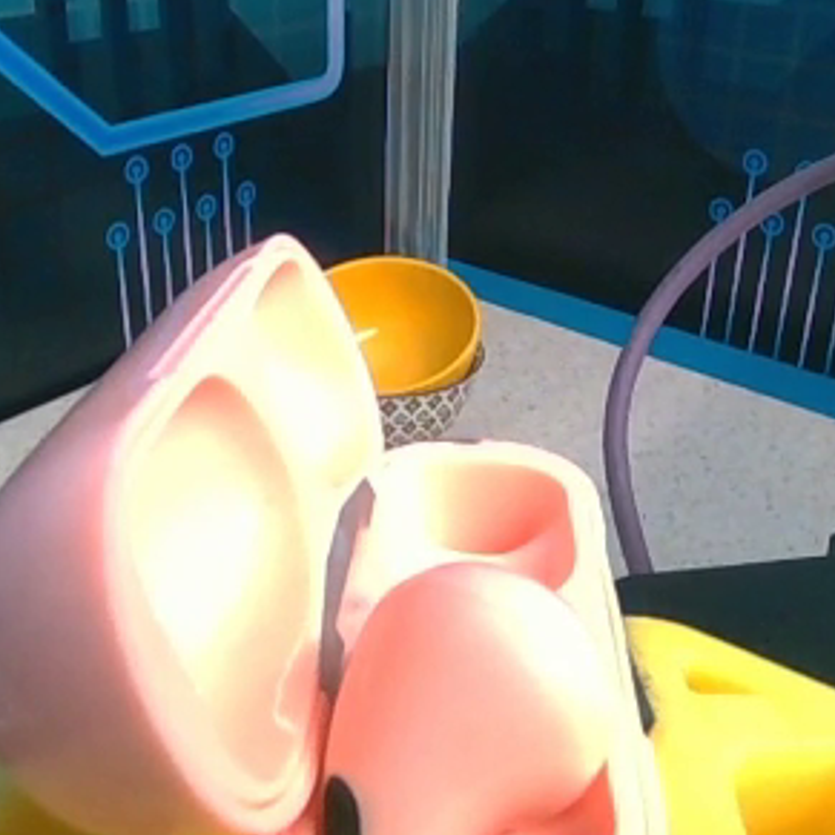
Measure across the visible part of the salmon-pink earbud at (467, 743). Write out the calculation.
Actual size ~ 1.4 cm
Edge pixels: (337, 708), (594, 778)
Size in the image = sqrt((594 - 337)**2 + (778 - 708)**2) = 266 px
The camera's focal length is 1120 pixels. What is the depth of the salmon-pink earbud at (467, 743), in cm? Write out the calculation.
Depth = focal length * actual size / size in the image = 1120 * 1.4 / 266 = 5.9 cm
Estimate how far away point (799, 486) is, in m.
0.621
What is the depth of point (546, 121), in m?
0.840
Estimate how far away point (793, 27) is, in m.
0.707
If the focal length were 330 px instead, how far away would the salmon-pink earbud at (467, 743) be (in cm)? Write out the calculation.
Depth = focal length * actual size / size in the image = 330 * 1.4 / 266 = 1.7 cm
